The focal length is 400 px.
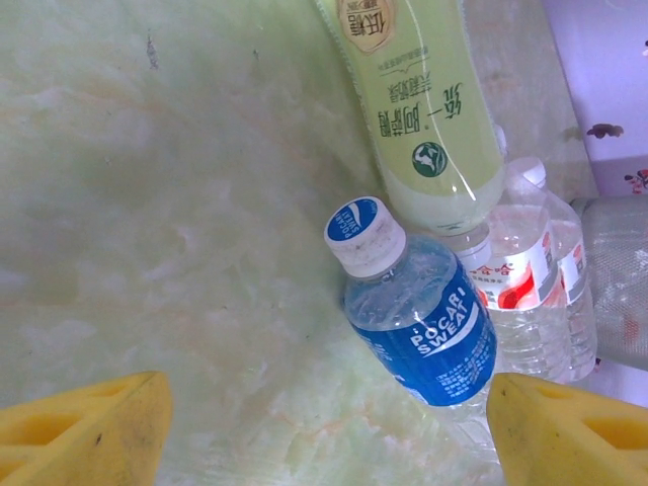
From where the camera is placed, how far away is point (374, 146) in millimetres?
202

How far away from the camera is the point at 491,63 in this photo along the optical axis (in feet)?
1.079

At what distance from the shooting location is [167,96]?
0.139 meters

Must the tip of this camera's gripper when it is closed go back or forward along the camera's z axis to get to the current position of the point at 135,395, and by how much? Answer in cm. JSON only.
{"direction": "back", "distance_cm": 1.7}

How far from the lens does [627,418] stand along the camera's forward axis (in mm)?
69

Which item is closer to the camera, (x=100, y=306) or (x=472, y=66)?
(x=100, y=306)

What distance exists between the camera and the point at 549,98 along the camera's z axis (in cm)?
44.2

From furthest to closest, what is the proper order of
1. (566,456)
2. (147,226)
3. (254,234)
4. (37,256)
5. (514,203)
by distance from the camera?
(514,203) → (254,234) → (147,226) → (37,256) → (566,456)

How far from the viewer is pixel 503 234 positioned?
0.246m

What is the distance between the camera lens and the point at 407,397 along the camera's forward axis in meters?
0.262

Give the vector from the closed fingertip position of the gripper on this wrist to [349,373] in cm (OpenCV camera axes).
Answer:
(1.3, 4.2, 12.4)

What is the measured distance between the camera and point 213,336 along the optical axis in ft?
0.515

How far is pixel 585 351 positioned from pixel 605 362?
45.9cm

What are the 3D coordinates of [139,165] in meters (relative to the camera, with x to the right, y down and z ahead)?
(-0.062, -0.026, 0.134)

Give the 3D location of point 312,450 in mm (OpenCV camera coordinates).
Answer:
(-6, 105, 200)

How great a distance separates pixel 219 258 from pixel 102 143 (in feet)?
0.188

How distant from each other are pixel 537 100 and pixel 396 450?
0.370 meters

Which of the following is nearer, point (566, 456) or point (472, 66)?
point (566, 456)

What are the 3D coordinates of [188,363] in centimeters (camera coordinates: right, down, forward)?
(-5.1, 4.6, 15.0)

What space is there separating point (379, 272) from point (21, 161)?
0.423ft

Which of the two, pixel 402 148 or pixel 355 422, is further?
pixel 355 422

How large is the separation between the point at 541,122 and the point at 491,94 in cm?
13.3

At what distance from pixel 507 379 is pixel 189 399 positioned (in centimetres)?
11.7

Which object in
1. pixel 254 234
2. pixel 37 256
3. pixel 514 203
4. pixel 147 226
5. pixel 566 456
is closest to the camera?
pixel 566 456

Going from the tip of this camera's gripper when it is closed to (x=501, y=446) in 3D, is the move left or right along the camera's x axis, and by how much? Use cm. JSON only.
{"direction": "right", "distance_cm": 3.8}

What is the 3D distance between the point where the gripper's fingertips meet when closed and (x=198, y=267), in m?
0.077

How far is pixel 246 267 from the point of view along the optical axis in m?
0.167
